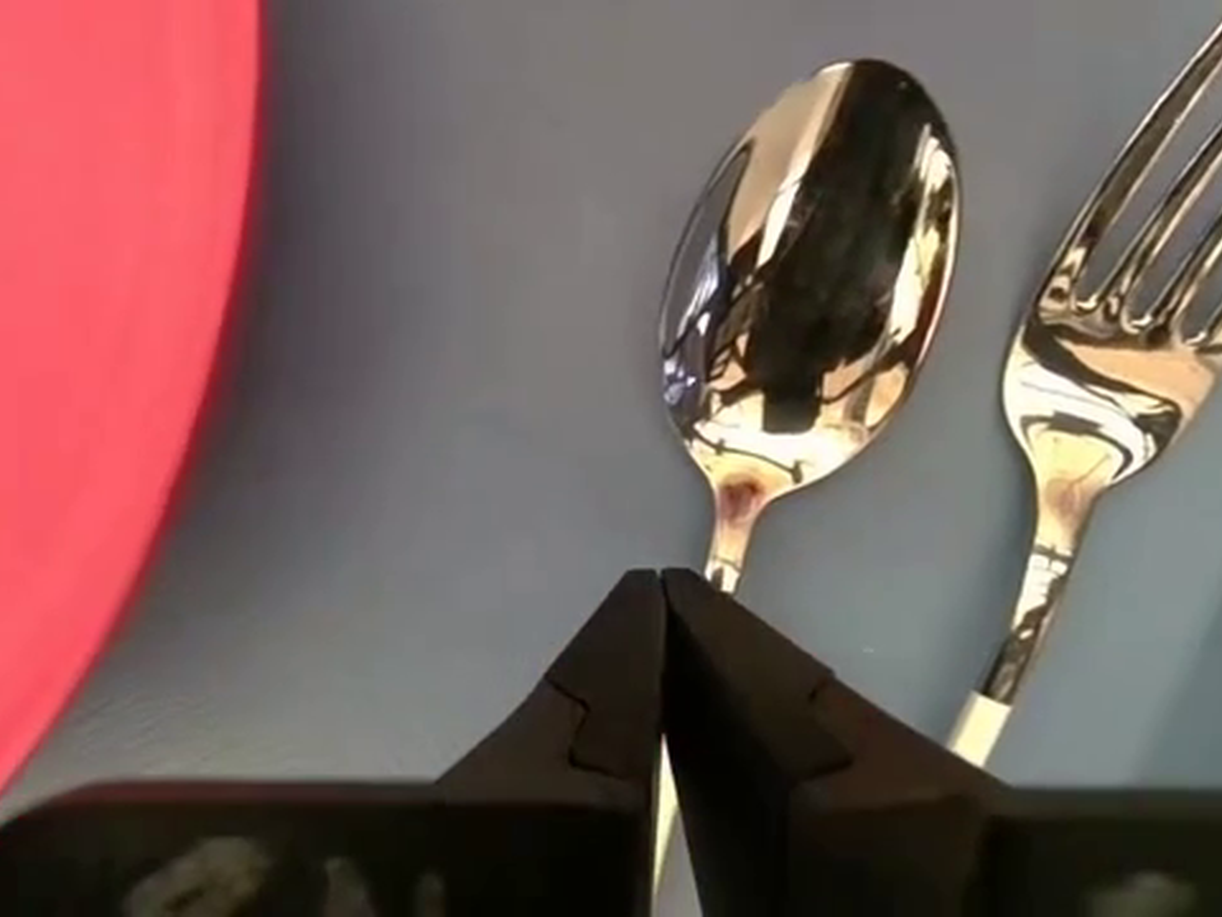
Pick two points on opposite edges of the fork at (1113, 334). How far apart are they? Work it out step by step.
True span ~ 2.5 cm
Edges: (1042, 288), (1204, 394)
Span in the image = sqrt((1204 - 1042)**2 + (394 - 288)**2) = 194 px
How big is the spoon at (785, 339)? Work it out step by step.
True span ~ 6.0 cm
Edges: (715, 515), (895, 66)
Span in the image = sqrt((895 - 715)**2 + (515 - 66)**2) = 484 px
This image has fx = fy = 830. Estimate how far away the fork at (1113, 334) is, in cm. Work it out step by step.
Depth = focal length * true span / span in the image = 830 * 2.5 / 194 = 10.7 cm
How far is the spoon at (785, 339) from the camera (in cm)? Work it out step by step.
Depth = focal length * true span / span in the image = 830 * 6.0 / 484 = 10.3 cm
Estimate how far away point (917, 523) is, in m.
0.110
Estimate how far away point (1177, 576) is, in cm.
10.9
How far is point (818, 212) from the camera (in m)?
0.101
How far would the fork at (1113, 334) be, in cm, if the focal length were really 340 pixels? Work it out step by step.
Depth = focal length * true span / span in the image = 340 * 2.5 / 194 = 4.4 cm
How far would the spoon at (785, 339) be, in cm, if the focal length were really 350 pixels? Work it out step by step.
Depth = focal length * true span / span in the image = 350 * 6.0 / 484 = 4.3 cm
